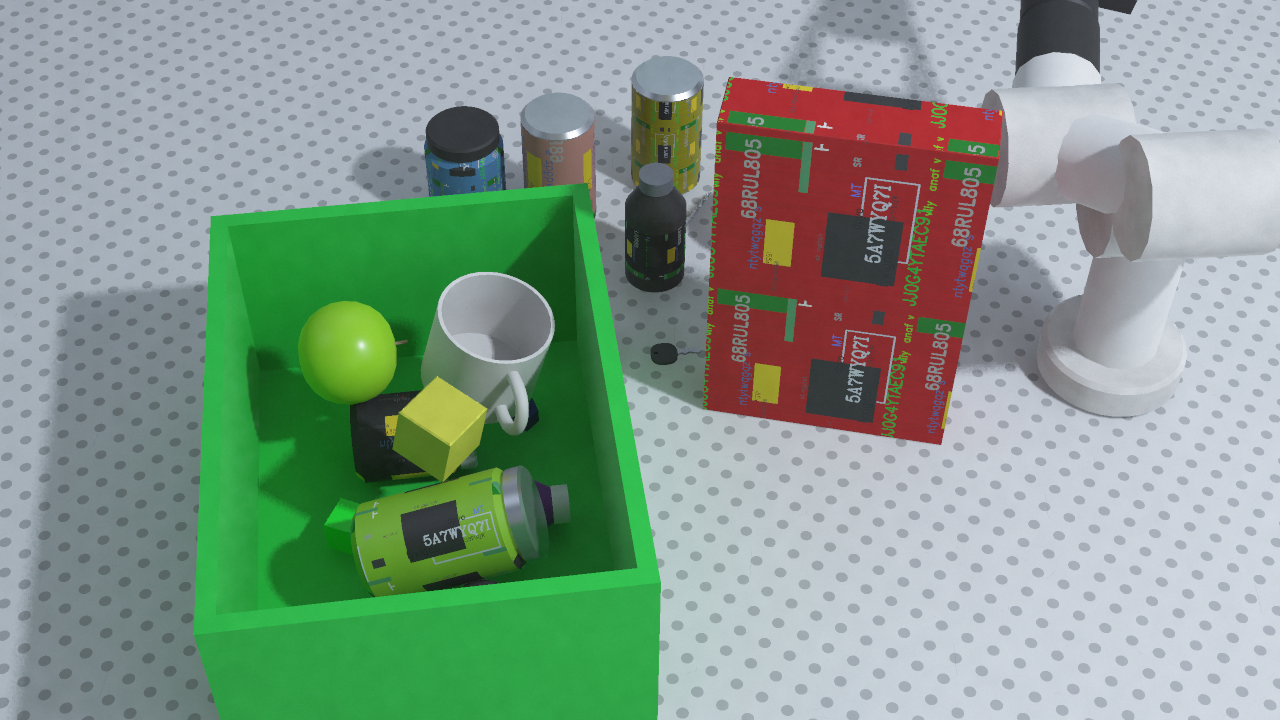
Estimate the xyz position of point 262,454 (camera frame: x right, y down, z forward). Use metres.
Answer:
(-0.309, 0.077, 1.428)

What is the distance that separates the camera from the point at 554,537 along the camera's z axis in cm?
137.1

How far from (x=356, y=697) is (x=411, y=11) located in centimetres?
90.3

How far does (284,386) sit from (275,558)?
0.182 m

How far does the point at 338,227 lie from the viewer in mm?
1388

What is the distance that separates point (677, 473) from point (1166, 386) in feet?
1.358

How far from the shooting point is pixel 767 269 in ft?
4.389

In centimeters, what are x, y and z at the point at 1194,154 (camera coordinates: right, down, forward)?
(39.5, -14.6, 124.3)

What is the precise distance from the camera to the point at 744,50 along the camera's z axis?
181.2 centimetres

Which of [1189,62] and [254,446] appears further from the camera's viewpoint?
[1189,62]

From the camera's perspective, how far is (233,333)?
1.341 m

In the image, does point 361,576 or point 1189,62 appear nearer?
point 361,576

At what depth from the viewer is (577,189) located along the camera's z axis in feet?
4.603

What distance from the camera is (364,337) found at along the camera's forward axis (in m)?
1.332

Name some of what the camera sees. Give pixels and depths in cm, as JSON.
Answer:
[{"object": "key", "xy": [669, 353], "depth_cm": 150.9}, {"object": "mug", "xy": [495, 333], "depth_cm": 141.9}]

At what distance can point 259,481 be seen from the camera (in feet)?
4.621

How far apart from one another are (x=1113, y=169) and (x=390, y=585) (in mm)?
614

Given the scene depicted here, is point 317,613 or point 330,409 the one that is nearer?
point 317,613
